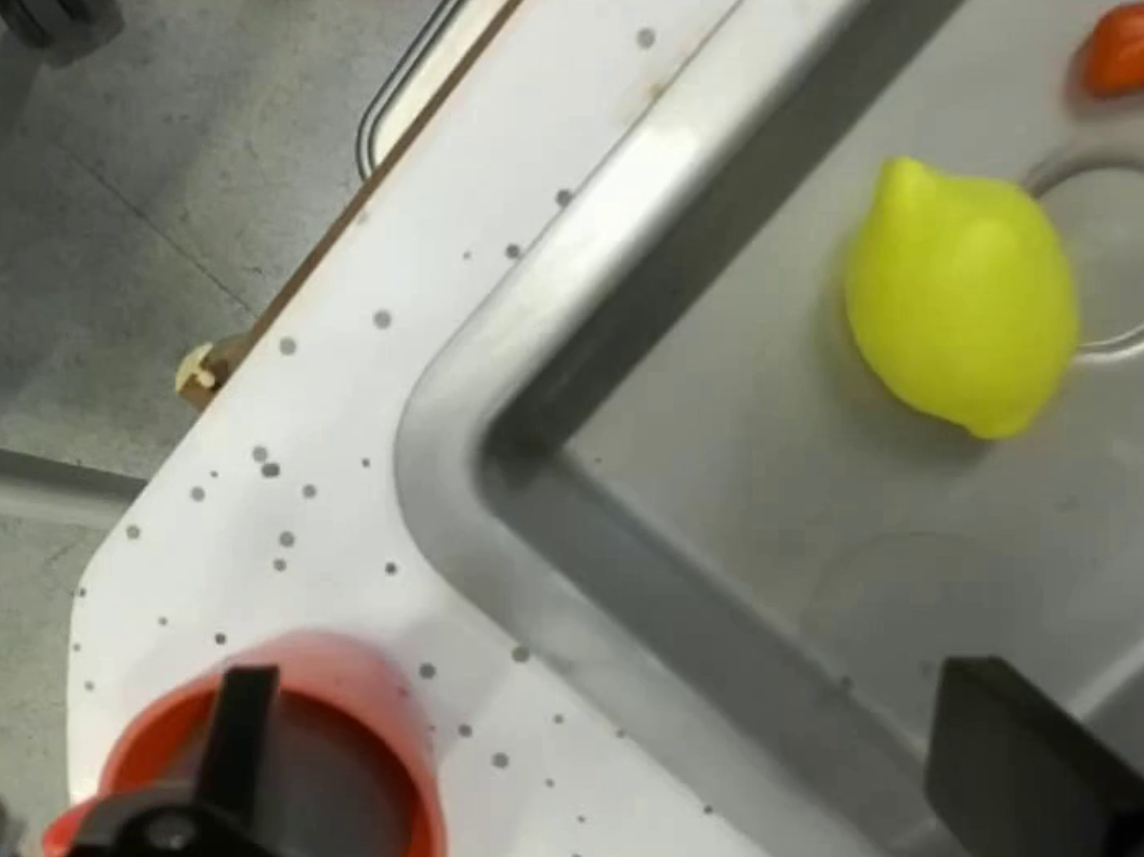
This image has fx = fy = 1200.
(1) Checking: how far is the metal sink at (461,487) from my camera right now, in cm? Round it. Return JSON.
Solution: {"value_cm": 21}
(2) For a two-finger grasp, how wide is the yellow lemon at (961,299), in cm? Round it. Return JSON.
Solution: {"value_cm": 5}
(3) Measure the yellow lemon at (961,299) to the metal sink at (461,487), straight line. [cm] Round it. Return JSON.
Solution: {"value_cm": 10}
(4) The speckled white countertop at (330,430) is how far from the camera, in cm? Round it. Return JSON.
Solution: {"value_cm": 22}
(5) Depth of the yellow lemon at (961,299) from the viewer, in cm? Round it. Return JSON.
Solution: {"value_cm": 23}
